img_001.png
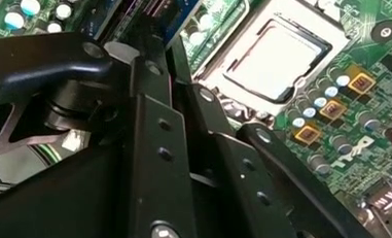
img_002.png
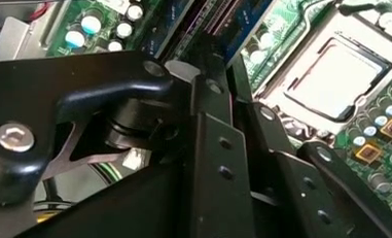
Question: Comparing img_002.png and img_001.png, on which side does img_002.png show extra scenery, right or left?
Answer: left

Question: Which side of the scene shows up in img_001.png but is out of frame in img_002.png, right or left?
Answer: right

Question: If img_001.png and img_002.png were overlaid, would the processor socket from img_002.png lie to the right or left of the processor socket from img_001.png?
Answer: right

